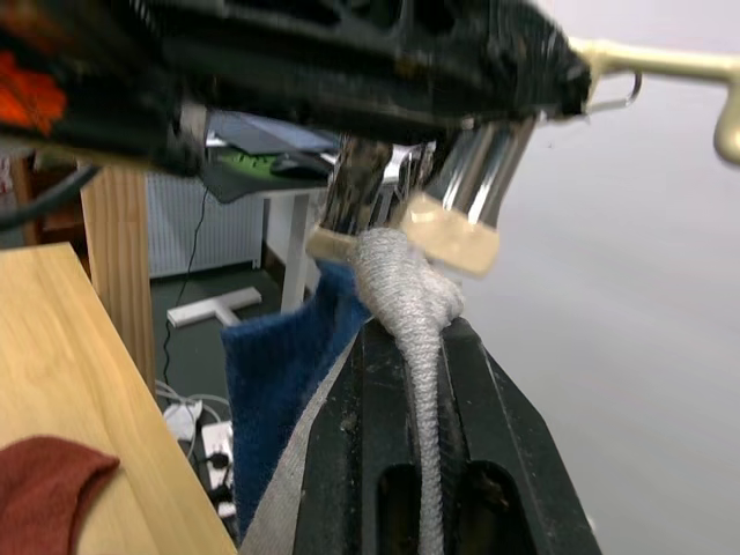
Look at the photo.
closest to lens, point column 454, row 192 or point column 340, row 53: point column 340, row 53
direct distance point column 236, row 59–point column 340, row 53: 1.6 cm
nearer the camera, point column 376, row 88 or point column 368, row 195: point column 376, row 88
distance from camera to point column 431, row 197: 9.4 cm
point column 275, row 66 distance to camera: 7.2 cm
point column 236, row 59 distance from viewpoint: 7.0 cm
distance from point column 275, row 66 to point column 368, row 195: 6.3 cm
